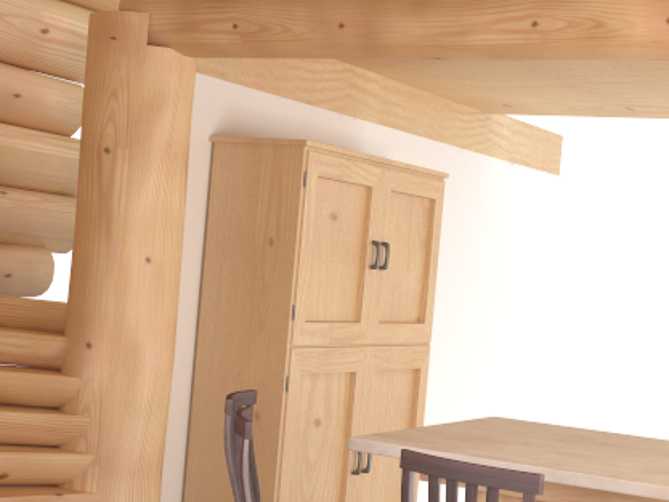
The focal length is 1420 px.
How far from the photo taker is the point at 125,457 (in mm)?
6941

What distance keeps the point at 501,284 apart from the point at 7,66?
16.3 ft

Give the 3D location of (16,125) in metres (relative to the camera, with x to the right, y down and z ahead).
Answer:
(-1.85, -0.73, 8.27)

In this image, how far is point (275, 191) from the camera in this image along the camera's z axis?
24.6 ft

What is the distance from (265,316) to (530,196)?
504cm

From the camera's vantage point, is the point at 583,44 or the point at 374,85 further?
the point at 374,85

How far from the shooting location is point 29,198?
27.0ft

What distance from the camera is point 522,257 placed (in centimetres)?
1199

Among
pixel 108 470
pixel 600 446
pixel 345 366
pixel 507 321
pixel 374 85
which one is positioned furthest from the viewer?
pixel 507 321

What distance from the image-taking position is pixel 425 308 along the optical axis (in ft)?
29.2

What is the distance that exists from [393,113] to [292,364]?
108 inches

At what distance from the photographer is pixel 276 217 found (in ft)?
24.6

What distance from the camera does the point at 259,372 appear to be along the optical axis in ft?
24.6

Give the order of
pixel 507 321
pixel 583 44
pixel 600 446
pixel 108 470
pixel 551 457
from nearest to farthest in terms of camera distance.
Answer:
pixel 551 457 → pixel 600 446 → pixel 583 44 → pixel 108 470 → pixel 507 321

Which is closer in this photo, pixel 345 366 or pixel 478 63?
pixel 345 366

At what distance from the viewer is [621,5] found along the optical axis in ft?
19.0

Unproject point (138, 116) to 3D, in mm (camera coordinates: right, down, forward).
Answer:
(-955, -656, 6943)

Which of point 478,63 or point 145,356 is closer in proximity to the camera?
point 145,356

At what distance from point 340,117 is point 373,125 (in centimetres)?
45

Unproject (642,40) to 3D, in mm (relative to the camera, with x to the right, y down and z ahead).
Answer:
(1249, -851, 5827)

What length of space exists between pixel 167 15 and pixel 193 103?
0.77m

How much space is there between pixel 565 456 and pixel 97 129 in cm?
348

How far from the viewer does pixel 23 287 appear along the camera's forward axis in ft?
27.1
